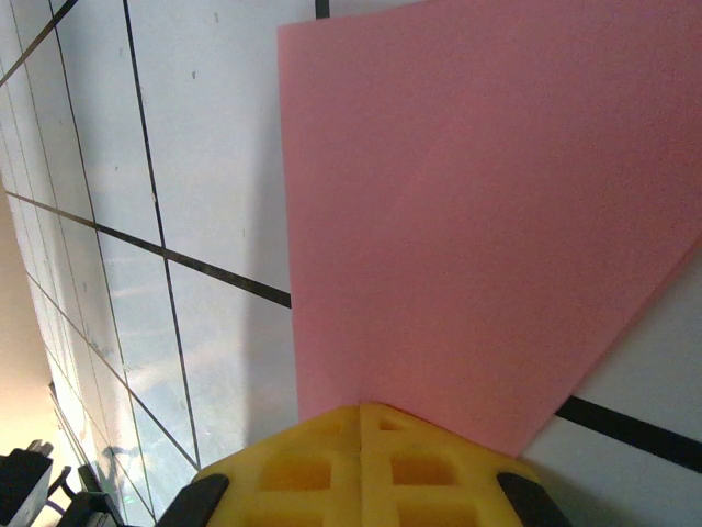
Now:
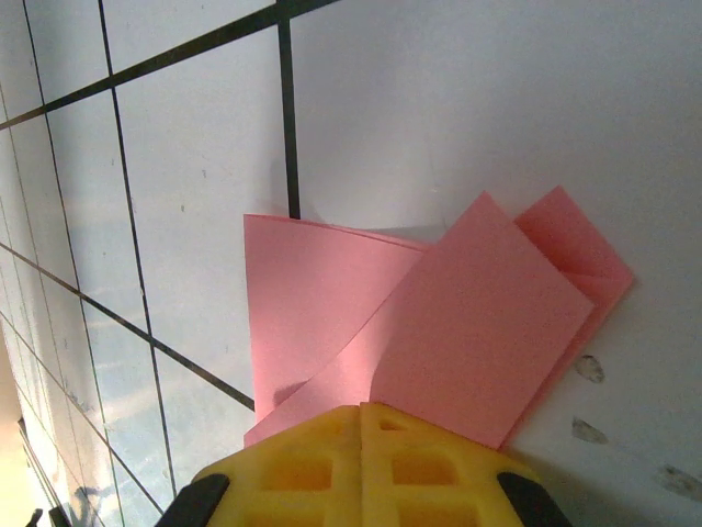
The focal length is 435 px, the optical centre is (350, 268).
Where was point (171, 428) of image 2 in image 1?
[187, 351]
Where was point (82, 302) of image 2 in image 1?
[98, 234]
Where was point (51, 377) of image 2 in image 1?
[74, 329]
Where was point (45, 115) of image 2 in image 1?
[55, 29]
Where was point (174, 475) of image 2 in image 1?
[192, 405]
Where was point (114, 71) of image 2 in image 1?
out of view
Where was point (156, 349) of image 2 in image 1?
[169, 262]
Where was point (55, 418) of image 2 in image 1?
[79, 372]
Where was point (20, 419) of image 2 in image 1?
[50, 383]
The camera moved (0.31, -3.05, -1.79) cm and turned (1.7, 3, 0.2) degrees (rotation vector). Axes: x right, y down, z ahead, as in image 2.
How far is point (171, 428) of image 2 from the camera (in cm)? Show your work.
In image 1: (187, 351)
Lens distortion: small
Without the rotation = (187, 351) rotated by (-1.7, -3, -0.2) degrees = (160, 367)
Shift in y = 367 - 428 = -61 px
Pixels from centre = 367 - 268 = 99 px
Depth = (focal length × move down - pixels from centre × move ahead) / shift = (435 × (-3.05) - 99 × (-1.79)) / (-61) = (-1326.75 - (-177.21)) / (-61) = -1149.54 / (-61) = 18.8 cm
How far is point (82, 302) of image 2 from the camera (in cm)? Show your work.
In image 1: (98, 234)
Lens distortion: small
Without the rotation = (98, 234) rotated by (-1.7, -3, -0.2) degrees = (67, 247)
Shift in y = 247 - 302 = -55 px
Pixels from centre = 247 - 268 = -21 px
Depth = (focal length × move down - pixels from centre × move ahead) / shift = (435 × (-3.05) - (-21) × (-1.79)) / (-55) = (-1326.75 - 37.59) / (-55) = -1364.34 / (-55) = 24.8 cm
